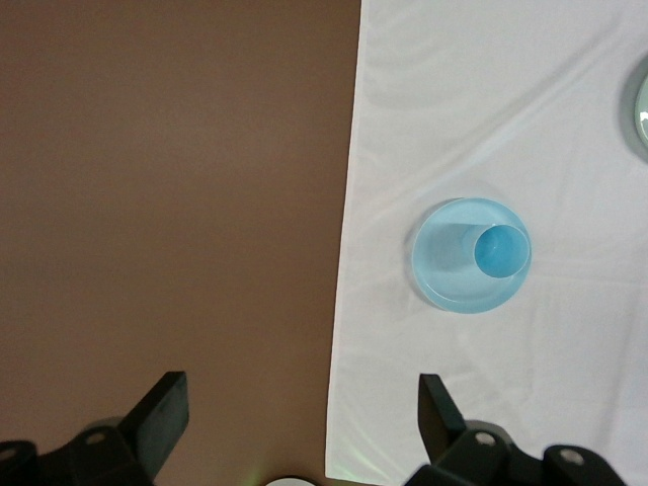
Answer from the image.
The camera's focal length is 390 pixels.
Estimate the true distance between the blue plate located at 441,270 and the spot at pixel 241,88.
42.0 cm
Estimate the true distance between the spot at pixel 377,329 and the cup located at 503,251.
23.2 cm
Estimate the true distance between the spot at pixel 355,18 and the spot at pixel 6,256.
68.2 cm
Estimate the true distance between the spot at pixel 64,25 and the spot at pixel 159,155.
23.3 cm
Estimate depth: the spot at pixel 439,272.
62.6 cm
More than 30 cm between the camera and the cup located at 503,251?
yes
